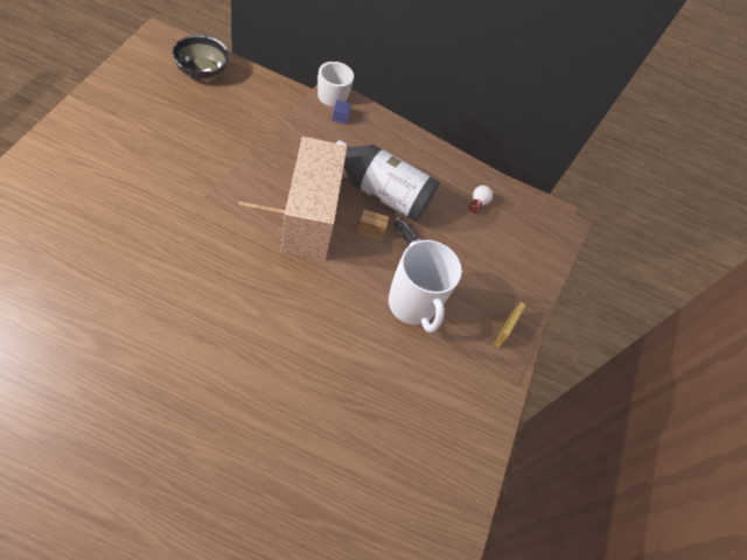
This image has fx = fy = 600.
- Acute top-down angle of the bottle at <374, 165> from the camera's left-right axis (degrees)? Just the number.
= 30
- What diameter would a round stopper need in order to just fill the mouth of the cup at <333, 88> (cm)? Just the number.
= 5
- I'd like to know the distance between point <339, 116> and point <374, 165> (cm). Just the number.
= 16
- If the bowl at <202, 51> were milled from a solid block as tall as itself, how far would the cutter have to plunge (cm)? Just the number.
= 3
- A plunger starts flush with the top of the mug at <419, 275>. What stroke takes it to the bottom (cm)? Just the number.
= 10
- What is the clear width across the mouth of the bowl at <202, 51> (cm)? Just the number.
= 8
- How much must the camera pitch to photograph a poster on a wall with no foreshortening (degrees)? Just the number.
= 58
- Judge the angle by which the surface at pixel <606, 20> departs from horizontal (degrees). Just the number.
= 90
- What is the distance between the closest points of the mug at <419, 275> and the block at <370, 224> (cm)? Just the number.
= 7
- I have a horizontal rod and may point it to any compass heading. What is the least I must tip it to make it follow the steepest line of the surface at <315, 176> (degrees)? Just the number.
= 0
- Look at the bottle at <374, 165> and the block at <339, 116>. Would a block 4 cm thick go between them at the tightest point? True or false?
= True
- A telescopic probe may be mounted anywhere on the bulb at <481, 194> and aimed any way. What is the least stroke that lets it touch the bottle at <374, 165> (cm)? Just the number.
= 6
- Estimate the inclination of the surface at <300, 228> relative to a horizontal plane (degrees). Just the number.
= 90
